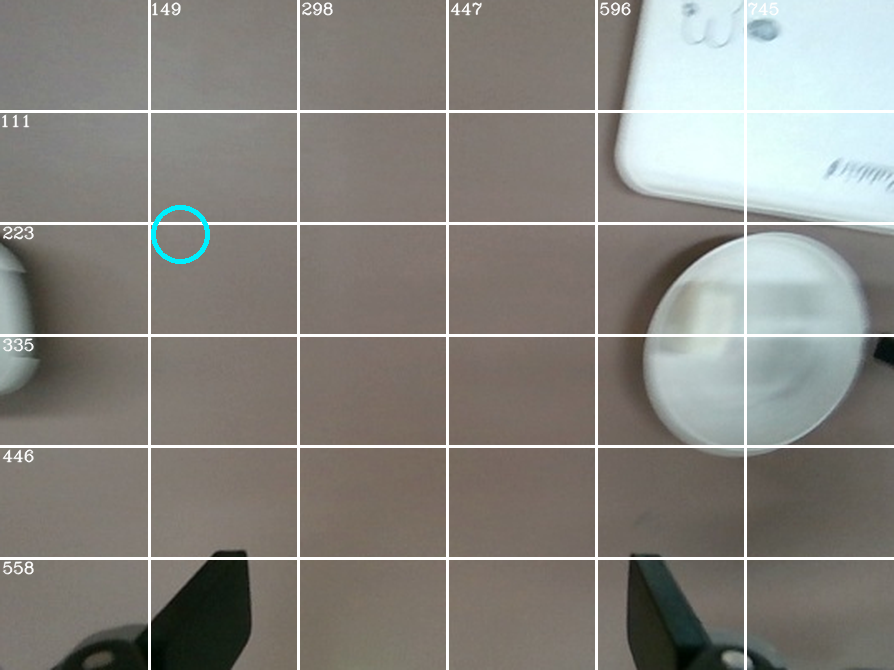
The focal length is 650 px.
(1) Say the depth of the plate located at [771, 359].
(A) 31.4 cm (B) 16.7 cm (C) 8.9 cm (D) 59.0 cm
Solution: D
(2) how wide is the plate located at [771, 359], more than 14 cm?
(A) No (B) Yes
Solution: B
